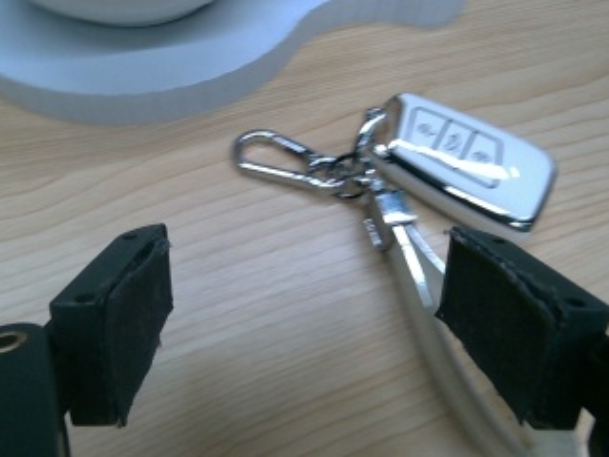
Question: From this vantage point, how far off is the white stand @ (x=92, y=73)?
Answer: Close to 162 mm.

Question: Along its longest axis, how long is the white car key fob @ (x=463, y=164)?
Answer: I make the white car key fob @ (x=463, y=164) about 60 mm.

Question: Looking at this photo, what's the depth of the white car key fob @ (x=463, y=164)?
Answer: It's roughly 146 mm from the lens.

